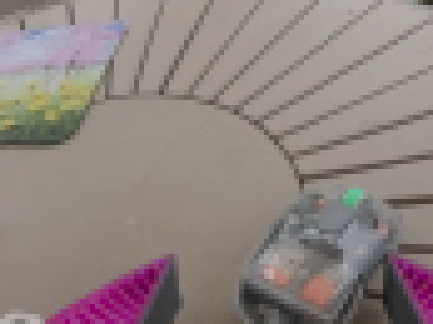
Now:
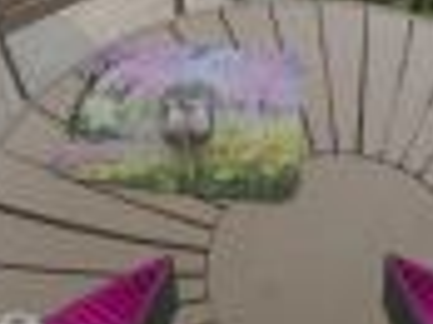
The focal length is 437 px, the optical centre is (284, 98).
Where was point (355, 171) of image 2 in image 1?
[152, 111]
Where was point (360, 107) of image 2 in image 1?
[183, 55]
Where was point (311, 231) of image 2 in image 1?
[73, 173]
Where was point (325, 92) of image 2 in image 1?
[146, 46]
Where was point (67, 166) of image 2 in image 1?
out of view
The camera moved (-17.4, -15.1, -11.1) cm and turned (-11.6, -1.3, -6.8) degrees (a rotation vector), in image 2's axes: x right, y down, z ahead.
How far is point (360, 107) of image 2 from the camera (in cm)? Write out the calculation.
In image 1: (183, 55)
Lens distortion: small
With the camera's turn undone = (183, 55) rotated by (11.6, 1.3, 6.8) degrees = (201, -49)
Parallax in x = 201 - 360 = -159 px
Pixels from centre = 201 - 284 = -83 px
Depth = (focal length * move right - pixels from centre * move ahead) / parallax = (437 * (-17.4) - (-83) * (-11.1)) / (-159) = (-7603.8 - 921.3) / (-159) = -8525.1 / (-159) = 53.6 cm
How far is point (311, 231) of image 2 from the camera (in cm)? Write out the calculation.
In image 1: (73, 173)
Lens distortion: too large to triangulate
Depth: about 40.6 cm
